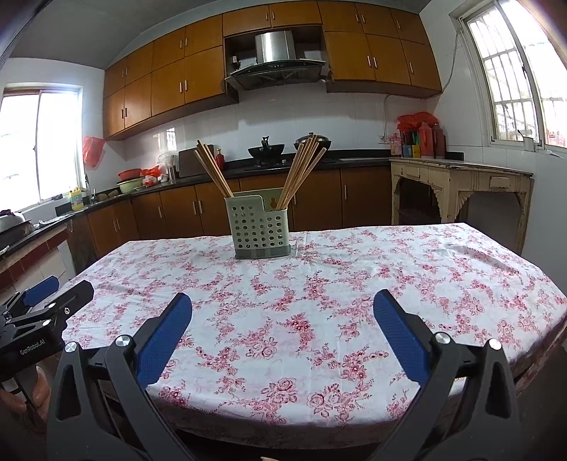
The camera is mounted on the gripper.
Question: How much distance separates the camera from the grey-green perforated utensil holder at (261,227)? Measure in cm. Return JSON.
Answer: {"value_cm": 46.5}

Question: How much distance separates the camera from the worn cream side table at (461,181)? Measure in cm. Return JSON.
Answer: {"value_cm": 70.9}

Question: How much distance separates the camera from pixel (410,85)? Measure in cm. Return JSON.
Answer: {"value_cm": 139.8}

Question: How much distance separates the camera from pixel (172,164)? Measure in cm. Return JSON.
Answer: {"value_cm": 210.4}

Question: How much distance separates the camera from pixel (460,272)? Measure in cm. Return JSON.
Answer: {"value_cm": 31.8}

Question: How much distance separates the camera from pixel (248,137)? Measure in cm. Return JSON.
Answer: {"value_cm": 202.5}

